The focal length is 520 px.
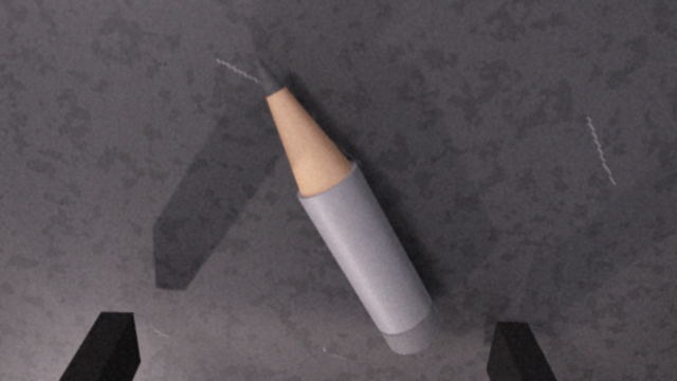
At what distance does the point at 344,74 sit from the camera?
132mm

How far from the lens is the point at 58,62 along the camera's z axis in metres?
0.132

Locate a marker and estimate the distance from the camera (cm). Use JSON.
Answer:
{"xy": [353, 225], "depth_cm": 12.9}

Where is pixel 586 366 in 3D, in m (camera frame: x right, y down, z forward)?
(0.079, 0.056, 0.166)

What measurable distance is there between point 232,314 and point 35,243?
0.199ft

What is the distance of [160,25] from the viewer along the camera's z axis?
0.128 metres

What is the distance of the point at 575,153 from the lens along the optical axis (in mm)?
138

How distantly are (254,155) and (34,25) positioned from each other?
0.203ft

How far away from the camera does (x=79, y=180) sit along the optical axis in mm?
145

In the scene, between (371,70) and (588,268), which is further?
(588,268)

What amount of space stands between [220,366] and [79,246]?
5.8cm

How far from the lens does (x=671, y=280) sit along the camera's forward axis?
0.153 metres

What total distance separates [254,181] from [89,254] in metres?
0.055

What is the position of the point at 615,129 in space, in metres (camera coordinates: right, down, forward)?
(0.072, -0.016, 0.136)

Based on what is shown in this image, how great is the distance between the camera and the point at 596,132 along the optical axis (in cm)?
13.6

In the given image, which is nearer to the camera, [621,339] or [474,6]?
[474,6]

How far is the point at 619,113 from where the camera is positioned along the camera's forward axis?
134 mm

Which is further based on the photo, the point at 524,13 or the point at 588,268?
the point at 588,268
